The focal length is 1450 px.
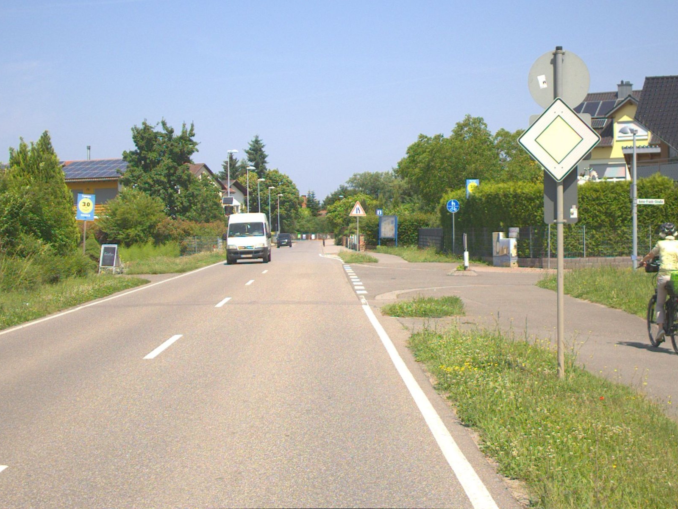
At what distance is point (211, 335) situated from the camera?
21.1m

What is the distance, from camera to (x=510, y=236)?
60.4 meters

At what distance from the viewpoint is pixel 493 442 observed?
10.5m

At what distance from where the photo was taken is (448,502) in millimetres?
8310

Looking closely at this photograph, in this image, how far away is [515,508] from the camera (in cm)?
807

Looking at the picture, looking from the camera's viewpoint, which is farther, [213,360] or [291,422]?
[213,360]

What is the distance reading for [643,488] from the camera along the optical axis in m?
8.28

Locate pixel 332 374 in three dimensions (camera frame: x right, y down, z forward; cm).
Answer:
(-6, 129, 1572)

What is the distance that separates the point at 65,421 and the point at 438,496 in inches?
166

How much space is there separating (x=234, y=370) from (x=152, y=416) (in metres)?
4.05

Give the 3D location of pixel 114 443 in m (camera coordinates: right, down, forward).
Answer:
(-1.62, 1.36, 10.50)

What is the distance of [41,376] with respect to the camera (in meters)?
15.7

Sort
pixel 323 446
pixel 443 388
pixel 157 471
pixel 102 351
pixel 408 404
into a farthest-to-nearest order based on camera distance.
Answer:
pixel 102 351 → pixel 443 388 → pixel 408 404 → pixel 323 446 → pixel 157 471

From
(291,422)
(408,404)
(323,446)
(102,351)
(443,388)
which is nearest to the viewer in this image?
(323,446)

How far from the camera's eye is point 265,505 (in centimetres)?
811

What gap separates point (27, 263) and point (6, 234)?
4.59 feet

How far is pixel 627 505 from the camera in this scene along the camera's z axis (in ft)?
25.1

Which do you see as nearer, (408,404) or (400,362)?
(408,404)

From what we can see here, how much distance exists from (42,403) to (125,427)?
208cm

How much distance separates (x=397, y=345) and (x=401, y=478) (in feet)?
34.4

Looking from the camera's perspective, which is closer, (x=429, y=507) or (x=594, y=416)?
(x=429, y=507)

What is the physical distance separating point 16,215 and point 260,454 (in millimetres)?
28080

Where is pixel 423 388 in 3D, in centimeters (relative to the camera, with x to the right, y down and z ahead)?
(83, 131, 1433)
